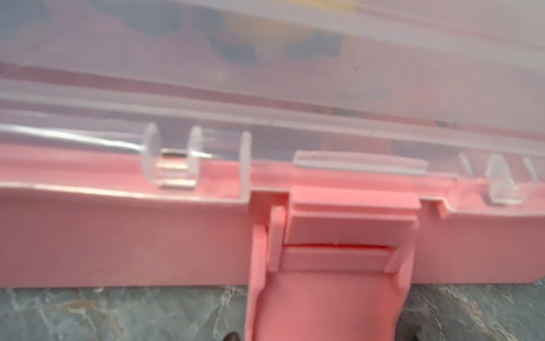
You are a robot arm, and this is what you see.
Q: Taking 10 inches as the threshold, is the surface at <30, 304> beyond it from the camera? (Y/N)
A: N
Q: How far does the camera sit from the surface at <196, 334>?
A: 4.6 inches
Q: What is the range offset of the surface at <483, 296> behind the surface at <153, 181>?
A: 2.4 inches
Q: Estimate the distance between the camera and the surface at <93, 272>.
A: 4.4 inches
